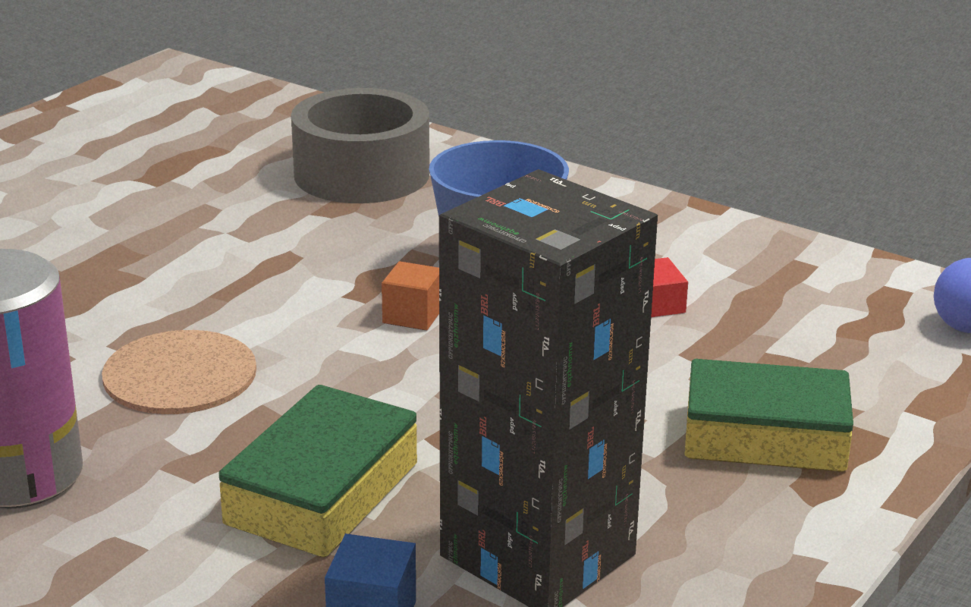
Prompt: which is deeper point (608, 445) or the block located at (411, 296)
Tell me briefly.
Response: The block located at (411, 296).

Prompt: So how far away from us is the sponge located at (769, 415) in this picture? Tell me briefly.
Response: It's about 35.9 inches away.

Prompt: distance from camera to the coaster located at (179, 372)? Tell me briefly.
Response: Looks like 39.3 inches.

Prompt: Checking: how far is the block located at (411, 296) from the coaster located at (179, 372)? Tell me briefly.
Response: Around 5.8 inches.

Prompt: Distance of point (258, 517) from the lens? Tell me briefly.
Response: 33.8 inches from the camera.

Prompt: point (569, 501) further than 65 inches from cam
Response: no

